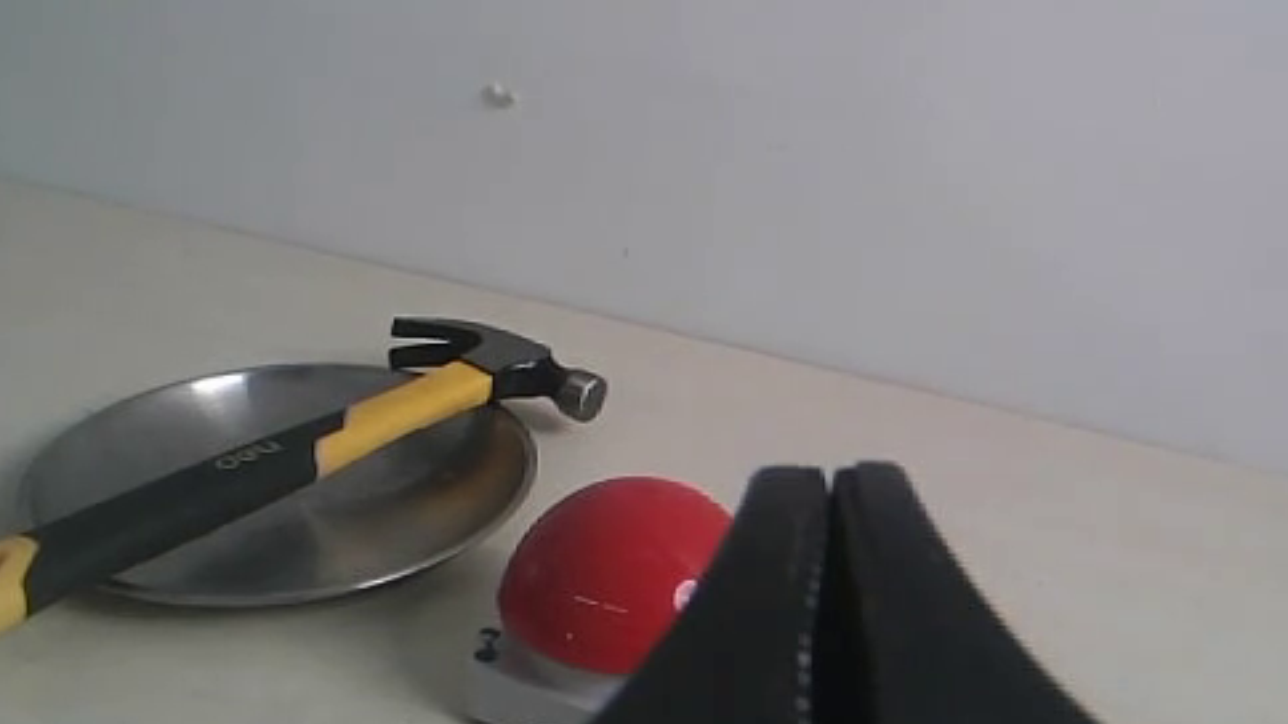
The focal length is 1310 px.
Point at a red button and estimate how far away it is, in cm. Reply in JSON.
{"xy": [597, 581], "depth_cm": 43.2}
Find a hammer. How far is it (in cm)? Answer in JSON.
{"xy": [485, 365], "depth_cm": 61.8}
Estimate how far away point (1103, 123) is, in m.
0.669
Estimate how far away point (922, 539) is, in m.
0.101
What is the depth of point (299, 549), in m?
0.535
